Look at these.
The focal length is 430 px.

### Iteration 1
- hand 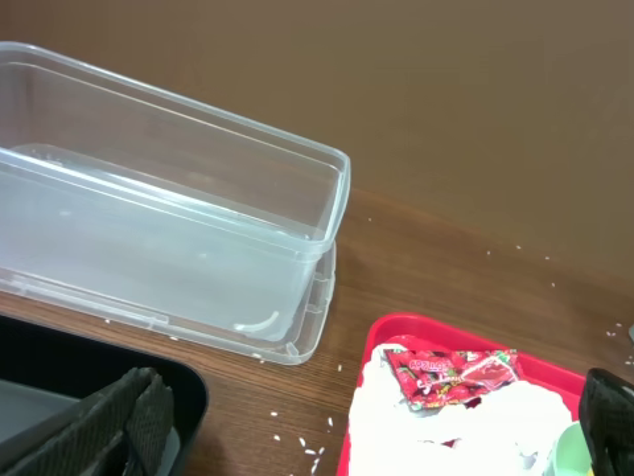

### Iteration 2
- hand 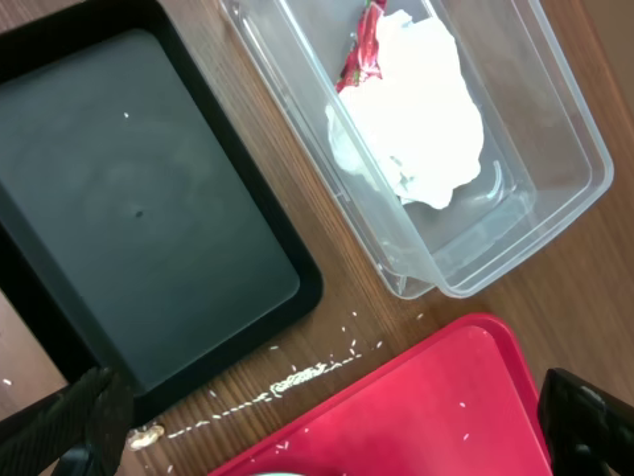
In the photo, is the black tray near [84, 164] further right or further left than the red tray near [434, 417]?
Left

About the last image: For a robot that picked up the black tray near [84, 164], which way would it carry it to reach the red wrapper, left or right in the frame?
Right

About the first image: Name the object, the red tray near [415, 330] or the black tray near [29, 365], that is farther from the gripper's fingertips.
The red tray

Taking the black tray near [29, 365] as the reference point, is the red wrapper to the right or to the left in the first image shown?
Right

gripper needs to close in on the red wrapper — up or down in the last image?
Up

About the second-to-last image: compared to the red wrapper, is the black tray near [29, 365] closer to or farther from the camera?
Closer

